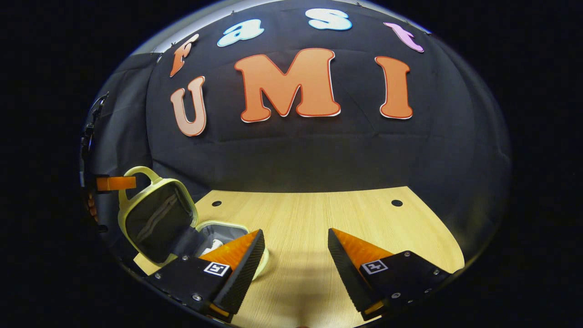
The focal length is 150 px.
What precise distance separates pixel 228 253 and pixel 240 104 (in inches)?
21.14

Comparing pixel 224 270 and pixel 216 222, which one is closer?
pixel 224 270

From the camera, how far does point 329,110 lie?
1.472 feet

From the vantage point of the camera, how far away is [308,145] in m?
0.536

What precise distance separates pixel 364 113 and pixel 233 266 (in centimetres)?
55.1

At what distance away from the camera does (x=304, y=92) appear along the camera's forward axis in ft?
1.399

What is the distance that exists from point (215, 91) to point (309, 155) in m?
0.485

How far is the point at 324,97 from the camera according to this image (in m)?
0.427

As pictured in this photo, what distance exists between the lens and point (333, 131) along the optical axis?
49.4 cm

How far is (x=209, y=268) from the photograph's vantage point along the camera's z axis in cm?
6.2

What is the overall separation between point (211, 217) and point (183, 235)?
0.221 metres

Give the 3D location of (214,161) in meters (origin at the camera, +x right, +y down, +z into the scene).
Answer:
(-0.375, -0.043, 0.628)

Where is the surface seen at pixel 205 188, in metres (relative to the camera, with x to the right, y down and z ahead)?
(-0.505, 0.126, 0.734)

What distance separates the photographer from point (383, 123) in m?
0.444

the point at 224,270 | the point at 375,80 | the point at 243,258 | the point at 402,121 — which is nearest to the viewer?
the point at 224,270

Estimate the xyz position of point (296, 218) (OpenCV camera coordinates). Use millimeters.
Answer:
(10, 208, 516)

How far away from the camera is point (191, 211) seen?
15.07 inches

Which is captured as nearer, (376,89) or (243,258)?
(243,258)

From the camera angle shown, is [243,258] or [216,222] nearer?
[243,258]

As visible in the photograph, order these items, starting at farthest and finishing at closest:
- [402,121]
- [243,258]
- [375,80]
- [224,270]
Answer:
[402,121], [375,80], [243,258], [224,270]

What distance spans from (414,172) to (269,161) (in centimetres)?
68.5

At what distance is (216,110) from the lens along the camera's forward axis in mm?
493

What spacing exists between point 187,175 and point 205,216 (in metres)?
0.336
